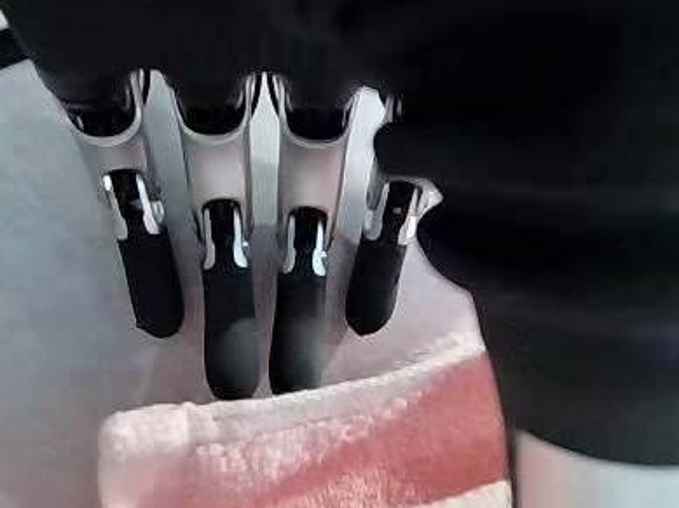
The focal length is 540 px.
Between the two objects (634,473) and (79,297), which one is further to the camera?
(79,297)

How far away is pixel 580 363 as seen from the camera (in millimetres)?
61

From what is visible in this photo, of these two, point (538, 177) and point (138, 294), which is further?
point (138, 294)

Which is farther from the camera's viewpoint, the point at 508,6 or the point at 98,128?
the point at 98,128

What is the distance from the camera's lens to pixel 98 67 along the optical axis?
8.7 centimetres

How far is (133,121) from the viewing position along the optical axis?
0.405 ft

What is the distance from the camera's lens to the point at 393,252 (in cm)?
15.6

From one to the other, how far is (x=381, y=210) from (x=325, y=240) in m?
0.02

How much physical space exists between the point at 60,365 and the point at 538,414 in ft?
0.48

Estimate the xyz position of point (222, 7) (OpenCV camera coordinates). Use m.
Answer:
(-0.015, -0.032, 0.074)

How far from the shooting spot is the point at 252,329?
0.516 ft

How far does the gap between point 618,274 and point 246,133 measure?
0.338 feet

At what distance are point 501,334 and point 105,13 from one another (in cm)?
6.8

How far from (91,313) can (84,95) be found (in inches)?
3.26

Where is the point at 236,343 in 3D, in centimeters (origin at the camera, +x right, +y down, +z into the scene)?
(-2.9, 2.5, 15.2)

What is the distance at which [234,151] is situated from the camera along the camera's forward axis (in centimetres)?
13.8

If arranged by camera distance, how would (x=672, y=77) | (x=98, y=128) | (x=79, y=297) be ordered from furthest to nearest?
(x=79, y=297)
(x=98, y=128)
(x=672, y=77)

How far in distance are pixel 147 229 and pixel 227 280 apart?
2.6 centimetres

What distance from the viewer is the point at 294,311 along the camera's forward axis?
0.511 feet

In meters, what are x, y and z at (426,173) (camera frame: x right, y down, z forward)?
(0.011, -0.010, 0.072)

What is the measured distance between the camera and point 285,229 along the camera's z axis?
15.1 cm

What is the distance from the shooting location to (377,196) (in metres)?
0.16

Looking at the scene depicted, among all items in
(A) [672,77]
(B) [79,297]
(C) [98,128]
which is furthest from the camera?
(B) [79,297]
